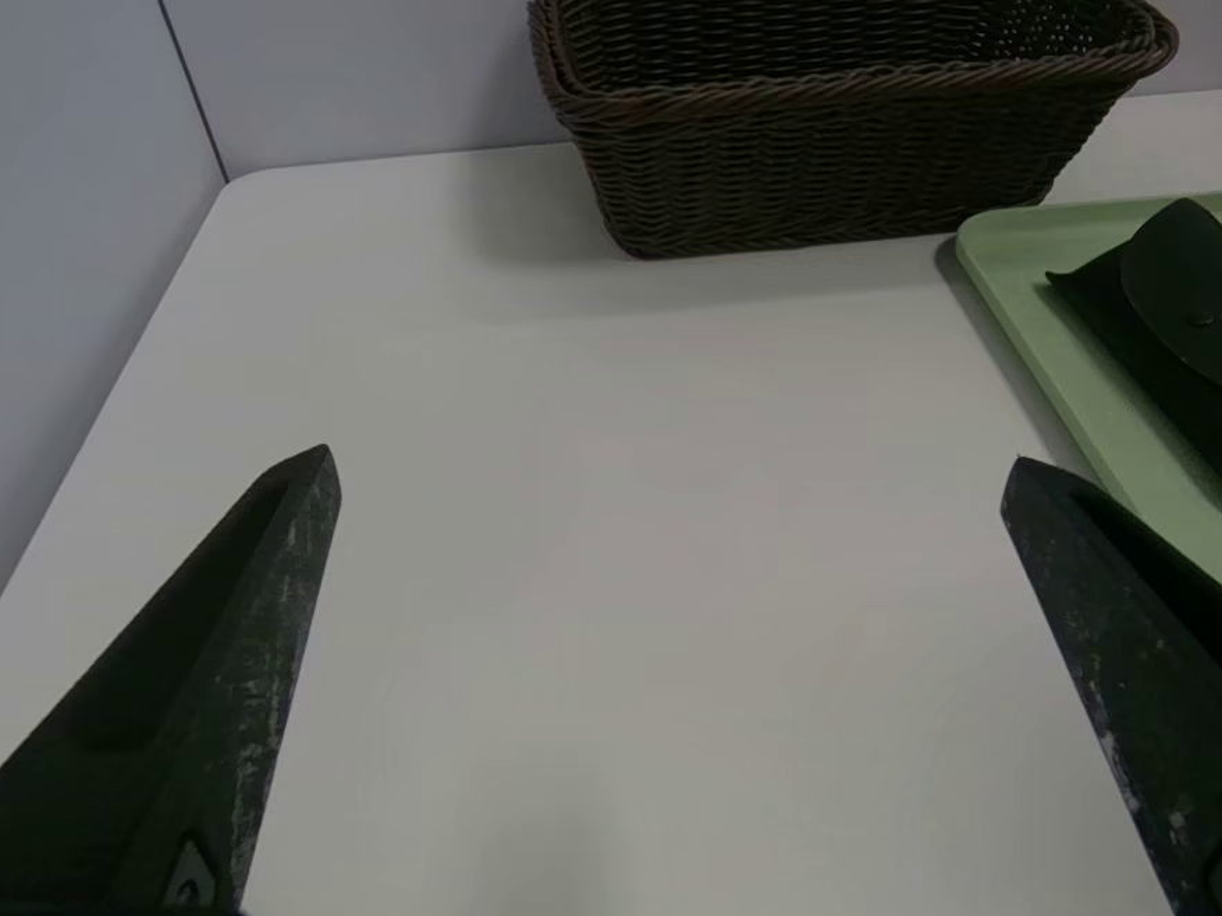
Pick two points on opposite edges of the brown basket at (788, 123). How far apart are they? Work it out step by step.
Real size ~ 25.4 cm
Edges: (567, 128), (1093, 128)
Size in the image = 1093 - 567 = 526 px
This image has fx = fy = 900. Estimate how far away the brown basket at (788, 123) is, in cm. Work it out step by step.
Distance = focal length * real size / size in the image = 900 * 25.4 / 526 = 43.5 cm
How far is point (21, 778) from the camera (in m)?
0.070
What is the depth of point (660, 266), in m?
0.478
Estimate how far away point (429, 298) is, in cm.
47.4
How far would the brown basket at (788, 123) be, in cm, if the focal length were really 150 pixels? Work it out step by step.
Distance = focal length * real size / size in the image = 150 * 25.4 / 526 = 7.2 cm
